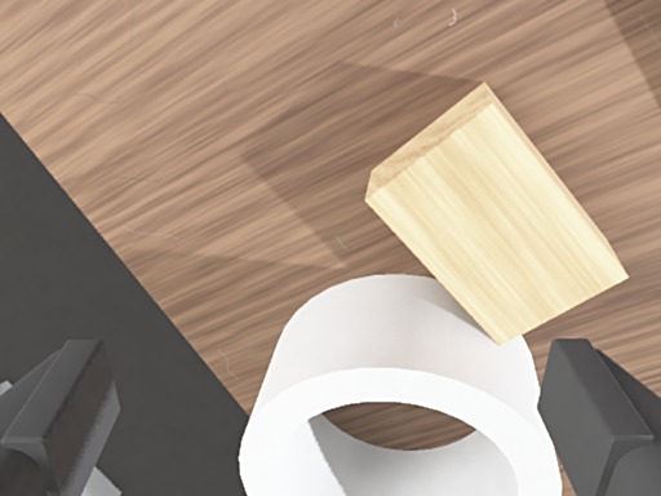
> Find the distance between pixel [385, 176] and the block seen at [492, 220]. In cm, please. No need to be exact. Return JSON.
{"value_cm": 3}
> Does the block seen at [492, 220] lie beyond 9 centimetres of the camera? Return JSON.
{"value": true}
> What's the distance from my viewpoint to pixel [81, 9], in cm? No need to be exact. Return JSON.
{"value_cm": 16}
> From pixel [444, 222], how far is pixel [559, 239], in cm? No need to be exact. Return JSON.
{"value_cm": 3}
